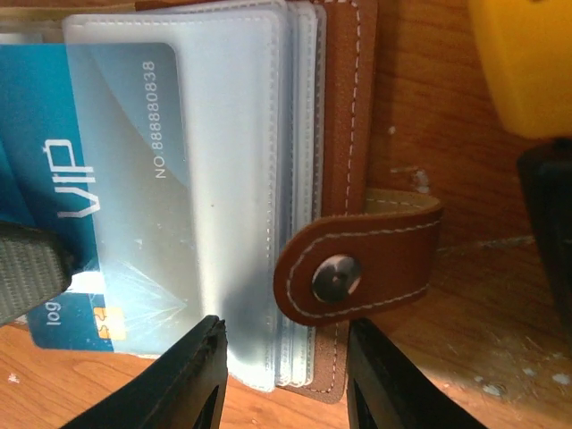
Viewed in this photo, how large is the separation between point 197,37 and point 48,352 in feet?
0.487

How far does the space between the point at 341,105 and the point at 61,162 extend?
75 mm

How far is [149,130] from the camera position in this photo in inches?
3.35

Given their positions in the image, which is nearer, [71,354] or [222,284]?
[222,284]

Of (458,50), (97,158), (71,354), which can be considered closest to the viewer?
(458,50)

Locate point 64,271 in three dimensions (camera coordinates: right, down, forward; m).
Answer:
(-0.058, 0.015, 0.091)

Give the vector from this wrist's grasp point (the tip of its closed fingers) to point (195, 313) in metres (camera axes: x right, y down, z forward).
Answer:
(-0.027, -0.004, 0.003)

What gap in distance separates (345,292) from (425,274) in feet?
0.065

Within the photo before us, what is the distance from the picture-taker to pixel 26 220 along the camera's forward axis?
0.323 ft

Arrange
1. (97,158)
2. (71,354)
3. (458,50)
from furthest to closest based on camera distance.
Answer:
(71,354) > (97,158) > (458,50)

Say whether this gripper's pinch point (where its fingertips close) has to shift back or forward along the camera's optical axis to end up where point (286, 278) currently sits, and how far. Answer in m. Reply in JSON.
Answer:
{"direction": "back", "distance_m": 0.022}

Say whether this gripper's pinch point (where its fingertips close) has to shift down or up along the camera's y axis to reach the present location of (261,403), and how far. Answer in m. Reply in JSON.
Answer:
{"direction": "down", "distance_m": 0.031}

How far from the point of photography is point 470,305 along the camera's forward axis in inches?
3.28

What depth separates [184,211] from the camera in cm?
9.0

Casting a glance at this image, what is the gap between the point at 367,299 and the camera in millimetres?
77

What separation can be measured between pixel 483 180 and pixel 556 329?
0.126ft

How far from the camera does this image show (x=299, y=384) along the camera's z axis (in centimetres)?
9.8

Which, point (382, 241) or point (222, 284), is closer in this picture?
point (382, 241)

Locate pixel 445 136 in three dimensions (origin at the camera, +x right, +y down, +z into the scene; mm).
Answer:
(34, -16, 74)

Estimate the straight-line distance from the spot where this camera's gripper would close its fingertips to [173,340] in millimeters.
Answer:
35

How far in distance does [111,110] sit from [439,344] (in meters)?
0.102

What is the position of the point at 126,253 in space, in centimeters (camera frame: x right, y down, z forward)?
(-4.5, 1.2, 9.9)

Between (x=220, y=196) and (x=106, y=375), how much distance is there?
106mm

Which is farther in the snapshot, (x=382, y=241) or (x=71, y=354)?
(x=71, y=354)

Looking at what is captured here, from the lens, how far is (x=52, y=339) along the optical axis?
4.12 inches

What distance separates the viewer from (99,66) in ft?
0.274

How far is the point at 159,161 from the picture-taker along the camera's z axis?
0.087 metres
